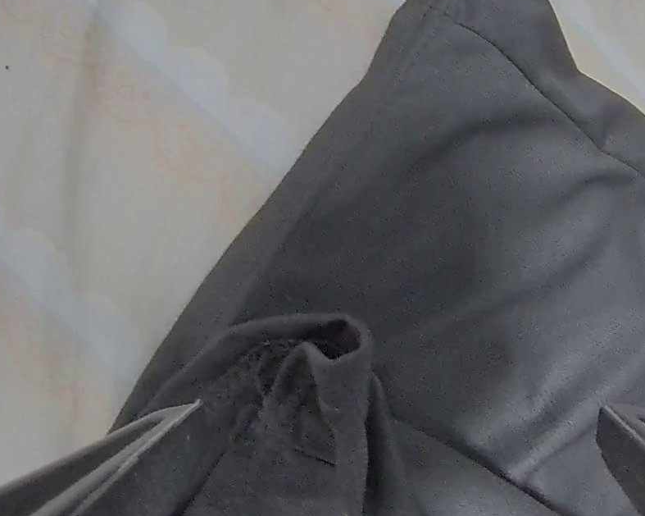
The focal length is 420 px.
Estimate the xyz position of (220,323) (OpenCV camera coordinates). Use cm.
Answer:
(-3.0, 1.9, 12.5)

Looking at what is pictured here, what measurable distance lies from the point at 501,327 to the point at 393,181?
0.061m

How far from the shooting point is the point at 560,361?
13.8 centimetres

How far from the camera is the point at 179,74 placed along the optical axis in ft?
0.423

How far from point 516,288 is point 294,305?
0.075m

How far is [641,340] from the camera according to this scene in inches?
5.69

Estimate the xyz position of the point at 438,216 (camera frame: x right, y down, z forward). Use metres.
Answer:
(0.037, -0.013, 0.132)

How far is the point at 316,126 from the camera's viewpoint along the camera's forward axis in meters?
0.135

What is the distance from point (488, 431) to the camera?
134 mm

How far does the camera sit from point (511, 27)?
13.3 centimetres

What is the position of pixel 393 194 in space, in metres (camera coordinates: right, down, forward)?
(0.022, -0.019, 0.130)

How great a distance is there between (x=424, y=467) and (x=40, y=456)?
0.120 m

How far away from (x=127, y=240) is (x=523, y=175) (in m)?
0.132

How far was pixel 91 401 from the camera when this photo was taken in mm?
122

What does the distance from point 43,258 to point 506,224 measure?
0.149 m

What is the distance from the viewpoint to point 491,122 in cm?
13.5

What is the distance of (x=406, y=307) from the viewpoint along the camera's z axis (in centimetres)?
13.0

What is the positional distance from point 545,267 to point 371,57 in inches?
3.84
